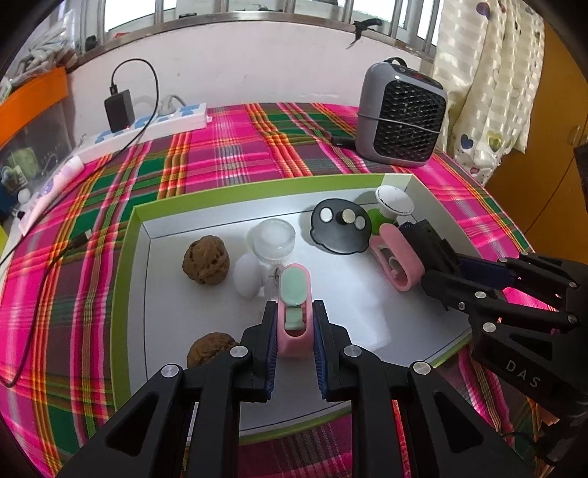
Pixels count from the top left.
Let me know the depth of the surface at (379, 335). Use inches. Return JSON.
Answer: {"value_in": 5.0}
How far from the camera would you say the surface at (437, 101) is? Use inches. Return JSON.
Answer: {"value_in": 7.3}
How far off is the surface at (159, 285) from whoever took this picture? Use inches. Return JSON.
Answer: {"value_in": 5.2}
